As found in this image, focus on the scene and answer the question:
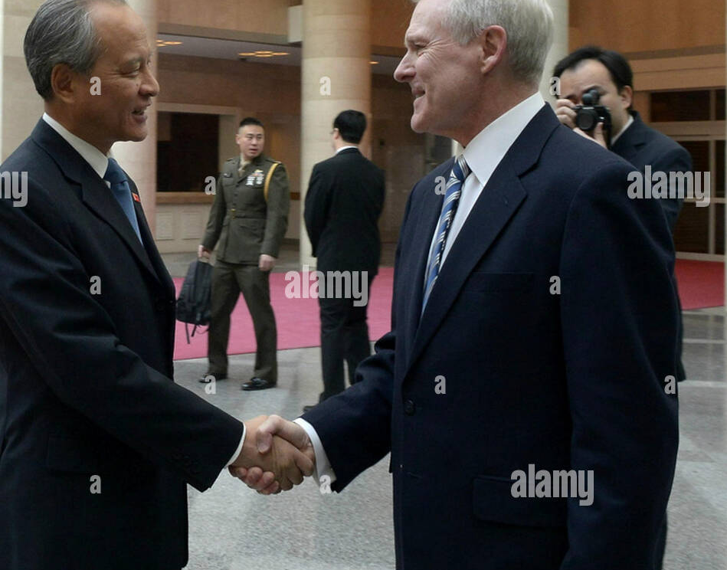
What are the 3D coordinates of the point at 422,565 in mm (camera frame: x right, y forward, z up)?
(125, 2403, -595)

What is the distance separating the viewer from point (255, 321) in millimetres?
9276

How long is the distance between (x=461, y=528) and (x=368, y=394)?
63cm

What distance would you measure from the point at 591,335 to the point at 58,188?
3.85 ft

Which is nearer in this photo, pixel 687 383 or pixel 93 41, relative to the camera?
pixel 93 41

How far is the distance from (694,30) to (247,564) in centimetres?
1880

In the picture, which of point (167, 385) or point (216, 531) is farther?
point (216, 531)

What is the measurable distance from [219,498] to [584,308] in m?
4.19

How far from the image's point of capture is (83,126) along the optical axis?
259cm

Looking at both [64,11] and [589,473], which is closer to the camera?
[589,473]

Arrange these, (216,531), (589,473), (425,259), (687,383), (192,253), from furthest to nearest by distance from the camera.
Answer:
(192,253)
(687,383)
(216,531)
(425,259)
(589,473)

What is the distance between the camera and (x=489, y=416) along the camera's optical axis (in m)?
2.28

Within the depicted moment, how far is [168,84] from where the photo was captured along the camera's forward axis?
2573cm

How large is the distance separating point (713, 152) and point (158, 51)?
38.5 ft

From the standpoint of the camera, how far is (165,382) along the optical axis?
8.12 feet

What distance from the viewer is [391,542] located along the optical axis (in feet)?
17.4

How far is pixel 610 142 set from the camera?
429 centimetres

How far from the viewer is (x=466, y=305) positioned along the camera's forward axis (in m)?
2.28

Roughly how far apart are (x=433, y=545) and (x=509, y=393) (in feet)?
1.24

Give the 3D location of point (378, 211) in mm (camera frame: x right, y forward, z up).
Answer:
(116, 8719, 557)

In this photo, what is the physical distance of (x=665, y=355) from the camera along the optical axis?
219 cm

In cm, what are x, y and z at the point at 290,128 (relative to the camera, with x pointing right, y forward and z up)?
(-185, 2910, 398)

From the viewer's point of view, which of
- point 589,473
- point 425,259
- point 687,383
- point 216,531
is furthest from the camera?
point 687,383
